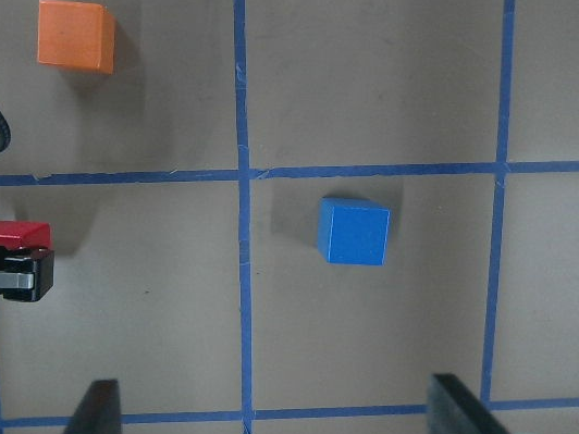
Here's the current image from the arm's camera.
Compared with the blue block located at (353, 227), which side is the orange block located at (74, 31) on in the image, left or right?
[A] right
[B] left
B
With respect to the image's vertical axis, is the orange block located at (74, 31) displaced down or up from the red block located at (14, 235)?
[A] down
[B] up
B
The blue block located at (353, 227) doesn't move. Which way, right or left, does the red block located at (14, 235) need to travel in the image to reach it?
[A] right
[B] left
A
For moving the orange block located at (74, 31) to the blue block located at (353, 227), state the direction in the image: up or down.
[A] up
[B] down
B
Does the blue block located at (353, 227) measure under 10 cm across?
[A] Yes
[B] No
A
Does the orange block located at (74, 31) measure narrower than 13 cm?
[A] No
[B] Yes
B
